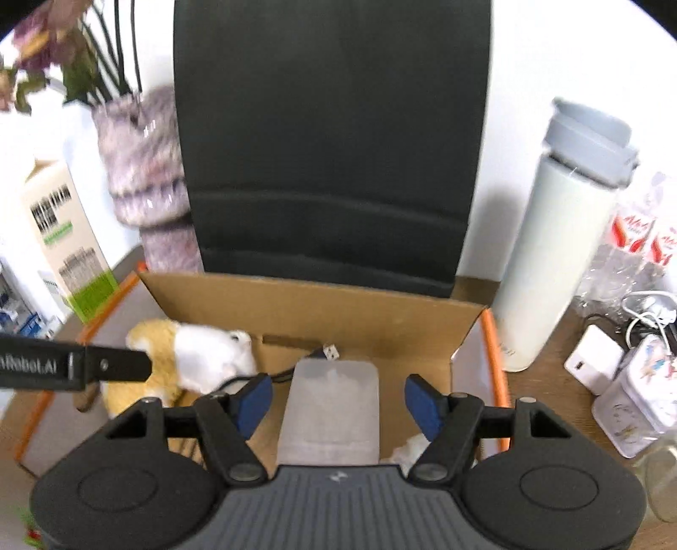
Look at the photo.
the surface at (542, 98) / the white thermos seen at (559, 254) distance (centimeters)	17.9
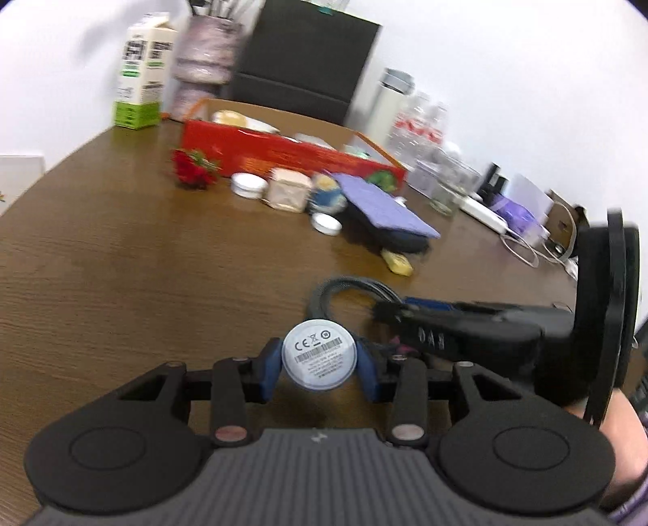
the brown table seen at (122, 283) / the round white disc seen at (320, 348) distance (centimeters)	15.6
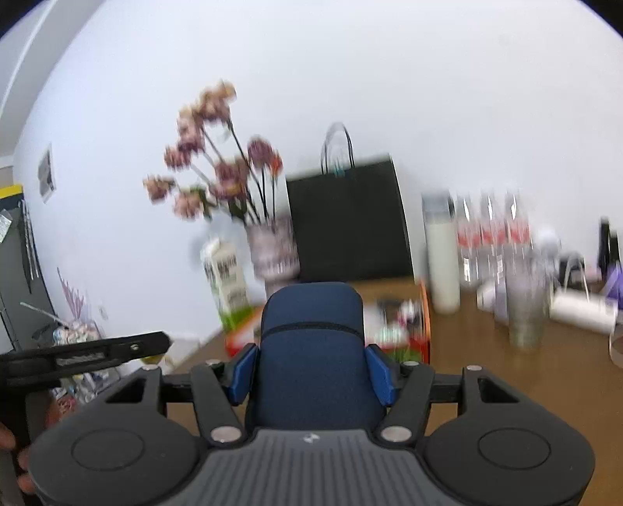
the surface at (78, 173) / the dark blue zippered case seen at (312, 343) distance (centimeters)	163.2
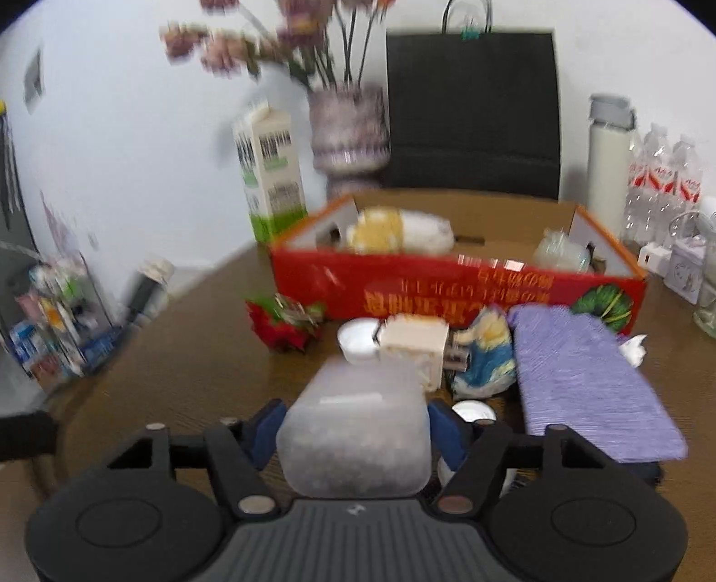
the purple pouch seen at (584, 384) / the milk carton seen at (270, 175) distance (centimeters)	46.7
